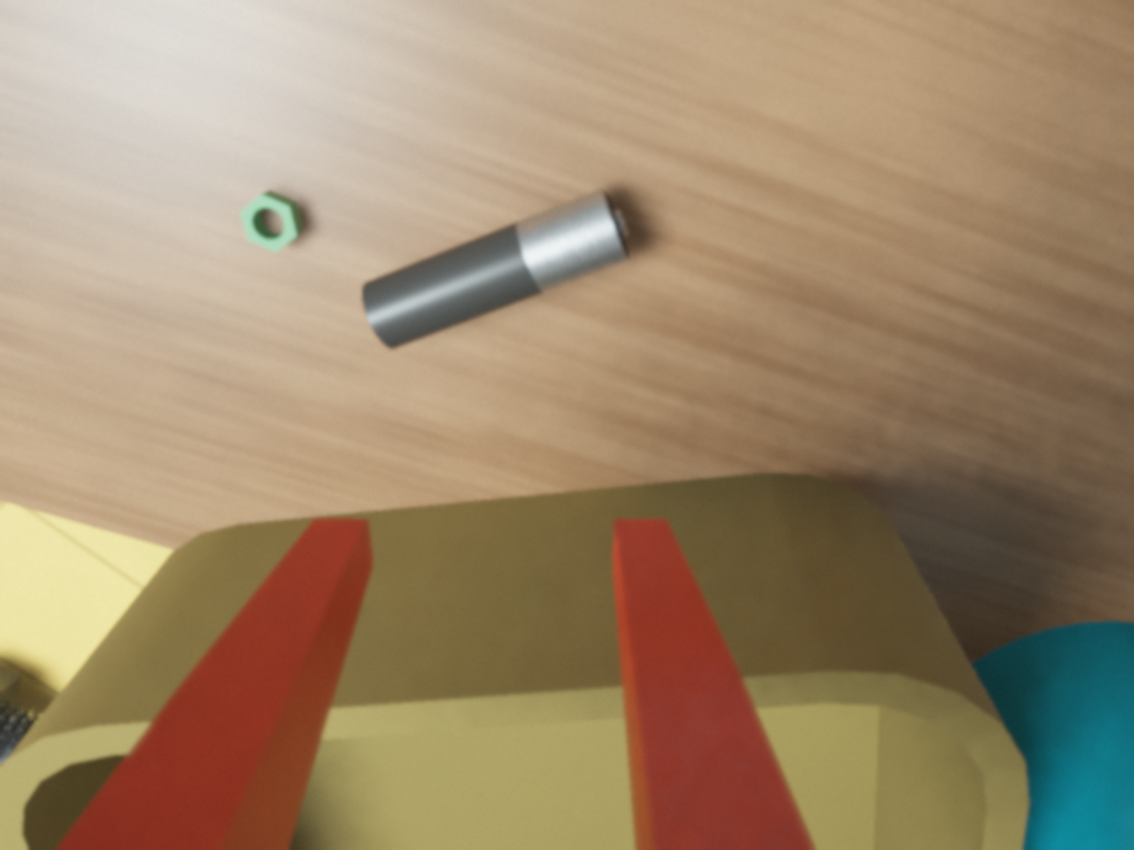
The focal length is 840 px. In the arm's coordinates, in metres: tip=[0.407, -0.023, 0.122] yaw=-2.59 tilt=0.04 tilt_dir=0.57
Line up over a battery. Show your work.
Battery: at (497, 270)
Going straight down, the gripper lands at: (528, 368)
Gap right in the image ≈ -0.005 m
Gap up in the image ≈ 0.025 m
Image right, in the arm's axes = (cos(yaw), sin(yaw)) = (cos(-2.59), sin(-2.59)) = (-0.852, -0.524)
Image up, in the arm's axes = (-sin(yaw), cos(yaw)) = (0.524, -0.852)
Move = gap right × image right + gap up × image up = -0.005 × (-0.852, -0.524) + 0.025 × (0.524, -0.852) = (0.017, -0.019) m
Target = tip + move = (0.407, -0.023) + (0.017, -0.019) = (0.424, -0.042) m
Length of the move = √(0.017² + (-0.019)²) = 0.025 m
Lined up before the move (within 0.02 m)? 0.025 ≥ 0.02, so no
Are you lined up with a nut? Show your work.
Nut: at (259, 227)
Going straight down, the gripper lands at: (528, 368)
Gap right in the image ≈ -0.052 m
Gap up in the image ≈ 0.030 m
Image right, in the arm's axes = (cos(yaw), sin(yaw)) = (cos(-2.59), sin(-2.59)) = (-0.852, -0.524)
Image up, in the arm's axes = (-sin(yaw), cos(yaw)) = (0.524, -0.852)
Move = gap right × image right + gap up × image up = -0.052 × (-0.852, -0.524) + 0.030 × (0.524, -0.852) = (0.060, 0.002) m
Target = tip + move = (0.407, -0.023) + (0.060, 0.002) = (0.467, -0.021) m
Length of the move = √(0.060² + 0.002²) = 0.060 m
Lined up (within 0.02 m)? 0.060 ≥ 0.02, so no
